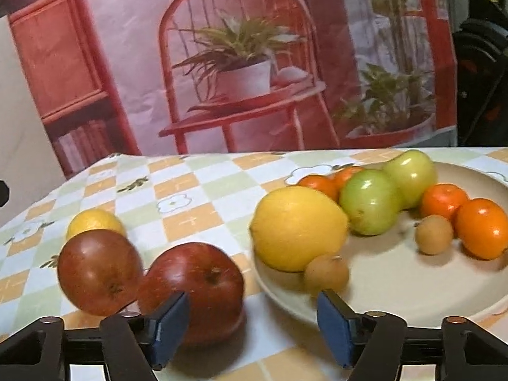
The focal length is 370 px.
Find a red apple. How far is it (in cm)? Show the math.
Location: (200, 270)
Edges: (155, 260), (240, 326)
Size in the image = √((240 - 155)² + (326 - 260)²) = 108 px
True size ≈ 6.1 cm
Distance from the camera = focal length · true size / size in the image = 370 · 6.1 / 108 = 20.9 cm
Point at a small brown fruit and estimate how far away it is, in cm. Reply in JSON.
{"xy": [435, 230], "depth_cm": 21.1}
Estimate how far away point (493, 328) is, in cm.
16.2
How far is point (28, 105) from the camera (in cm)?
102.0
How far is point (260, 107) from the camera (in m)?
0.94
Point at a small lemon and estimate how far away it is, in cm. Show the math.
Location: (295, 225)
Edges: (254, 248), (337, 205)
Size in the image = √((337 - 254)² + (248 - 205)²) = 93 px
True size ≈ 6.0 cm
Distance from the camera = focal length · true size / size in the image = 370 · 6.0 / 93 = 23.9 cm
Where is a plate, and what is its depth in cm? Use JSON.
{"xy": [391, 279], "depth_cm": 21.8}
